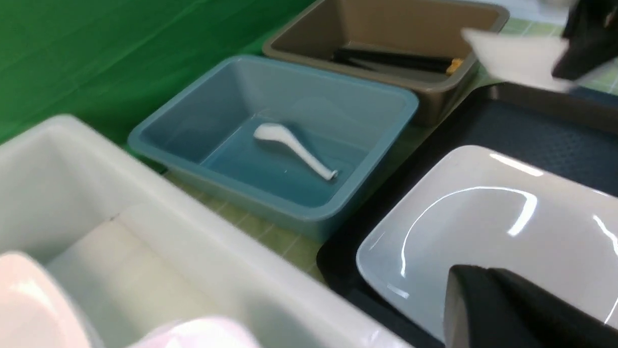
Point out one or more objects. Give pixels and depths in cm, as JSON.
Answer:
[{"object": "small white dish", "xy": [518, 59], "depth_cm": 37.9}, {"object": "large white plate", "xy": [497, 228], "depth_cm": 48.4}, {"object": "black tray", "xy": [543, 137], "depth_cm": 57.2}, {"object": "white spoon", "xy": [295, 146], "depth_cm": 61.0}]

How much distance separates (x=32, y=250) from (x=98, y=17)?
283 millimetres

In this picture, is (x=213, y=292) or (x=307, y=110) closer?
(x=213, y=292)

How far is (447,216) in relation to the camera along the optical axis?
50.2 centimetres

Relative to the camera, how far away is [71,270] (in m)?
0.543

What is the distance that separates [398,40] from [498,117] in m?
0.243

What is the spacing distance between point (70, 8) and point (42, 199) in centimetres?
21.6

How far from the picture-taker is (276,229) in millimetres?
534

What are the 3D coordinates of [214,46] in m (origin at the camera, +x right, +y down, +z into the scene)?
(-0.136, -0.184, 0.659)

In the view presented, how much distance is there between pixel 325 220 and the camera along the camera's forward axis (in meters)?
0.462

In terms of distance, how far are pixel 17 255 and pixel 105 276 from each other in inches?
3.60

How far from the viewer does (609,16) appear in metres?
0.298

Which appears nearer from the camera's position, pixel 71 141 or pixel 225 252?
pixel 225 252

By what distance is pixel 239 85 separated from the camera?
26.54 inches

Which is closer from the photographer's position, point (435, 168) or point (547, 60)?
point (547, 60)

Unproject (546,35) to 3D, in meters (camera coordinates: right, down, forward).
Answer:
(0.387, -0.227, 0.745)

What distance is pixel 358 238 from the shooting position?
1.635 ft

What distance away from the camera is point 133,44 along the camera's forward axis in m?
0.571
